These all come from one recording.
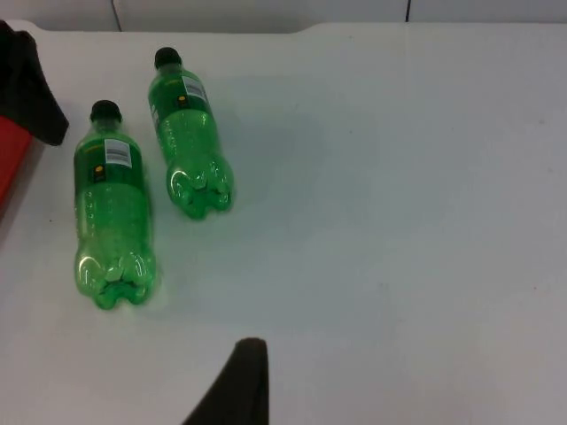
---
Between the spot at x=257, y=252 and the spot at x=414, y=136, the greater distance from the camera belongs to the spot at x=414, y=136.
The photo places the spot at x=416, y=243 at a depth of 48.8 cm.
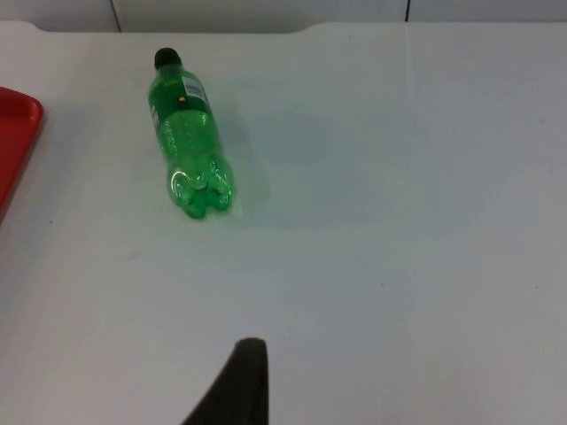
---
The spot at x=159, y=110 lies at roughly 53.3 cm from the camera.
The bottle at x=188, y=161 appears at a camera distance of 48.9 cm.
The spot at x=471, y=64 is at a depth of 65.7 cm.
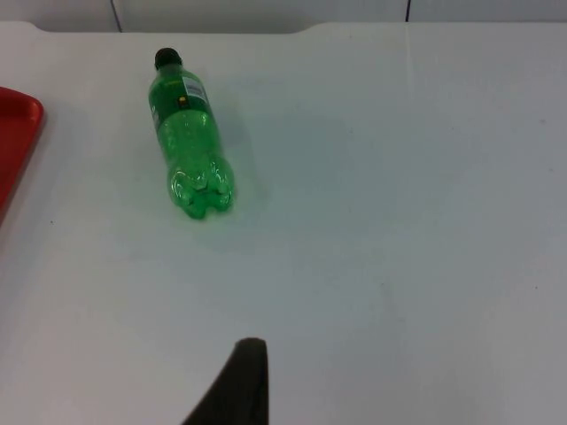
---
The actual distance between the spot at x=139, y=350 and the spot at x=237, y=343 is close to 7.8 cm.
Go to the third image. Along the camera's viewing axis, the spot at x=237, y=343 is 43.0 cm out.
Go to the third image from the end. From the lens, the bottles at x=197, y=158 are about 48.9 cm away.
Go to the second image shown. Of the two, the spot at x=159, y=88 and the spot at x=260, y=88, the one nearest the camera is the spot at x=159, y=88.
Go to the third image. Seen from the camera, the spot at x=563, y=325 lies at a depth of 43.0 cm.
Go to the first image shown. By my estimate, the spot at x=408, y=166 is 55.0 cm from the camera.
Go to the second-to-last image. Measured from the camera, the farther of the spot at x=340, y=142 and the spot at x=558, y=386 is the spot at x=340, y=142.
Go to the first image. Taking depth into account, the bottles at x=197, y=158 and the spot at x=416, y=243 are 21.3 cm apart.
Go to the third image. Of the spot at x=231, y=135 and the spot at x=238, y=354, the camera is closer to the spot at x=238, y=354.
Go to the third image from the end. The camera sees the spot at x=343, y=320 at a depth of 44.1 cm.
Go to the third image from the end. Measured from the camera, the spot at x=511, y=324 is 43.3 cm away.
